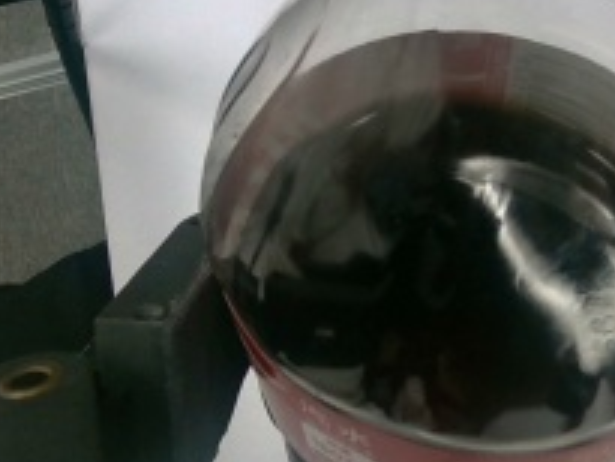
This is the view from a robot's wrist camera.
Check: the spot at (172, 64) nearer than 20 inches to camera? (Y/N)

Y.

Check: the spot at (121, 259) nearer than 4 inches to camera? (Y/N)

N.

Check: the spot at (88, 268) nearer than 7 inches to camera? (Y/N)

N.

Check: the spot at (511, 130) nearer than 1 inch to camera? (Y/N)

N.

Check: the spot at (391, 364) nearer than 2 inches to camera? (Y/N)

N.

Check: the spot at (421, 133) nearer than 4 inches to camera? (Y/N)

Y.

